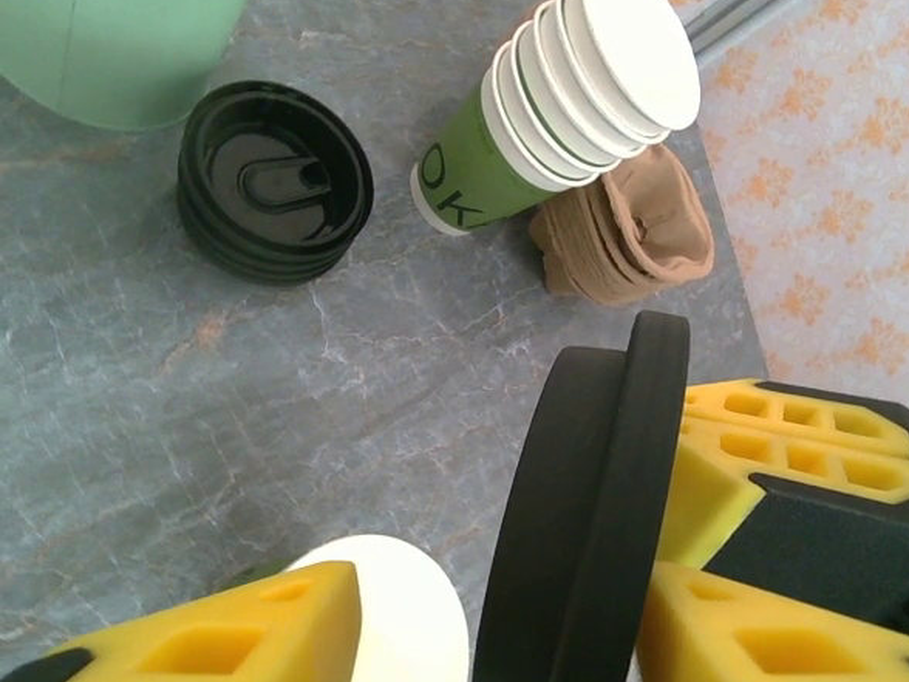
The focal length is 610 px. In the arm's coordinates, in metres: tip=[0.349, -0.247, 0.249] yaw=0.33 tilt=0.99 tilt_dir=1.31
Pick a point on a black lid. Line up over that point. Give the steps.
Black lid: pixel (575, 554)
Going straight down, the gripper lands at: (494, 588)
Gap right in the picture ~ -0.001 m
Gap up in the picture ~ 0.004 m
Picture right, in the arm's axes = (cos(yaw), sin(yaw)) = (cos(0.33), sin(0.33)) = (0.946, 0.324)
Picture up, in the arm's axes = (-sin(yaw), cos(yaw)) = (-0.324, 0.946)
Move = gap right * picture right + gap up * picture up = -0.001 * (0.946, 0.324) + 0.004 * (-0.324, 0.946) = (-0.002, 0.003) m
New position = tip + move = (0.349, -0.247) + (-0.002, 0.003) = (0.347, -0.244) m
Distance to move = sqrt((-0.002)**2 + 0.003**2) = 0.004 m
Lined up before moving (within 0.02 m)? 0.004 < 0.02, so yes
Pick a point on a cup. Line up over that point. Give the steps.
Cup: pixel (475, 177)
Going straight down, the gripper lands at: (494, 588)
Gap right in the picture ~ 0.123 m (measured in the arm's xy plane; from this camera angle, the point appears left of the landing spot)
Gap up in the picture ~ 0.218 m
Picture right, in the arm's axes = (cos(yaw), sin(yaw)) = (cos(0.33), sin(0.33)) = (0.946, 0.324)
Picture up, in the arm's axes = (-sin(yaw), cos(yaw)) = (-0.324, 0.946)
Move = gap right * picture right + gap up * picture up = 0.123 * (0.946, 0.324) + 0.218 * (-0.324, 0.946) = (0.046, 0.246) m
New position = tip + move = (0.349, -0.247) + (0.046, 0.246) = (0.395, -0.001) m
Distance to move = sqrt(0.046**2 + 0.246**2) = 0.250 m
Lined up before moving (within 0.02 m)? 0.250 >= 0.02, so no
